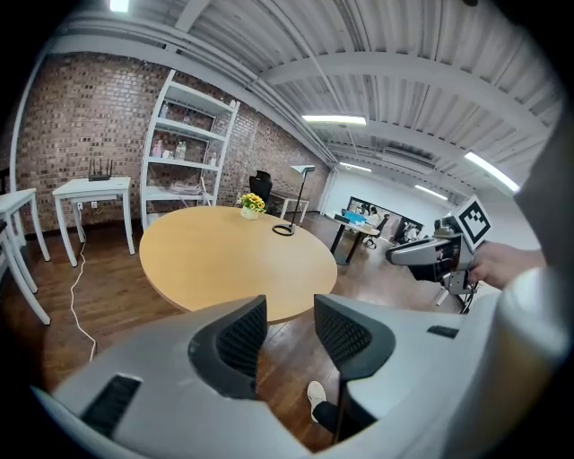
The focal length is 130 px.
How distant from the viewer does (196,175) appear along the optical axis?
211.2 centimetres

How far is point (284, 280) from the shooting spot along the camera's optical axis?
48.7 cm

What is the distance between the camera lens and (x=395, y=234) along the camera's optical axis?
6124mm

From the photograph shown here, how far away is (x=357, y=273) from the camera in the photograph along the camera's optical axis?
2.311 meters

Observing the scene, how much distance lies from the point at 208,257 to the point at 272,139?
12.526 feet

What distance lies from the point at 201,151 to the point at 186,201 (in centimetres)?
96.0

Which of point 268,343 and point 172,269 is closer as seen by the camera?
point 172,269

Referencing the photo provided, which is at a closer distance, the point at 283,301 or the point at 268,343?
the point at 283,301

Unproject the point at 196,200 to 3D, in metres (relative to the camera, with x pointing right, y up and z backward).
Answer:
(-1.825, 0.532, -2.258)

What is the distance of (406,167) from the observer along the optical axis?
3.571 meters

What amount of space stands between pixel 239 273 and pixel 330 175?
25.096 ft

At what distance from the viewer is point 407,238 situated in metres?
5.365

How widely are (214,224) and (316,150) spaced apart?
18.729ft

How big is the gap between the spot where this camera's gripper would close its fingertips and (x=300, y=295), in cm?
37.0

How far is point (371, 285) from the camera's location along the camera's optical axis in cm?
204.2

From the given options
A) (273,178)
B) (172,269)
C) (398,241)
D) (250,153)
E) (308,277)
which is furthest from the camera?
(398,241)

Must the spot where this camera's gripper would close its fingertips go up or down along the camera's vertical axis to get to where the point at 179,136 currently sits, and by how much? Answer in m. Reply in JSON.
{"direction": "up", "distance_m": 1.546}

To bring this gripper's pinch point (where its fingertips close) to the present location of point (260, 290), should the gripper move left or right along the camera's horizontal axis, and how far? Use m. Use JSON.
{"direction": "left", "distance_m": 0.109}

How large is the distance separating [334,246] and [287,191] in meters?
3.012

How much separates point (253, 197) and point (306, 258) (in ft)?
1.901

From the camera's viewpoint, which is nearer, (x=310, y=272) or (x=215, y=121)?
(x=310, y=272)

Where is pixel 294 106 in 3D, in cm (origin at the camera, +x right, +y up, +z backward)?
(6.6, 318.9, -282.5)

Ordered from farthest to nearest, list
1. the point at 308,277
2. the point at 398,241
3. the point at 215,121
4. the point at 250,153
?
the point at 398,241 > the point at 250,153 > the point at 215,121 > the point at 308,277

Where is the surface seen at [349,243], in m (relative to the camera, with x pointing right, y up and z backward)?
(1.844, -0.497, -4.150)

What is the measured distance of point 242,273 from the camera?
0.447 meters

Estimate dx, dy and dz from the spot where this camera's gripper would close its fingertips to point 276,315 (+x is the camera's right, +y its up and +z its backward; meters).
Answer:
(-0.050, -0.185, -0.221)

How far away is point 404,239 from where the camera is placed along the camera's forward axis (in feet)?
18.144
